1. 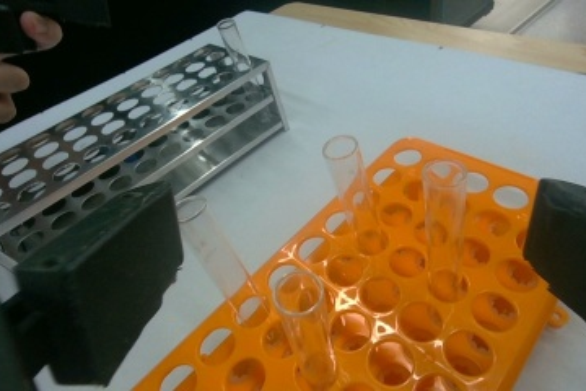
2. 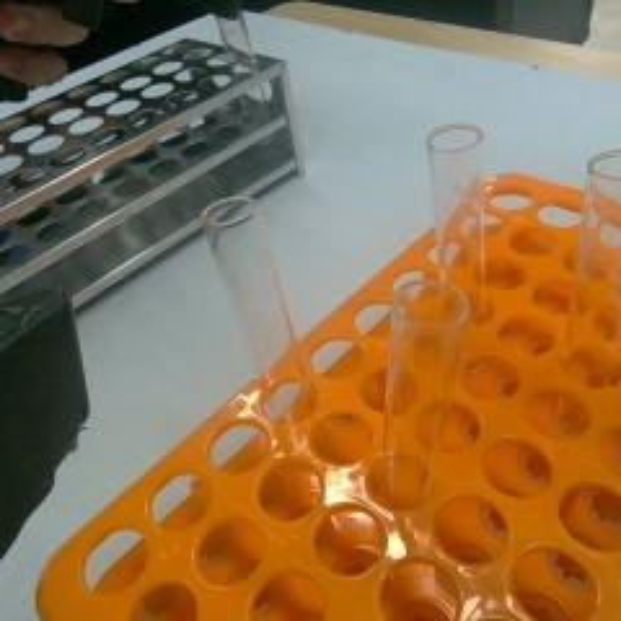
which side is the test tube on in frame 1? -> right
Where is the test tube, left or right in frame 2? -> right
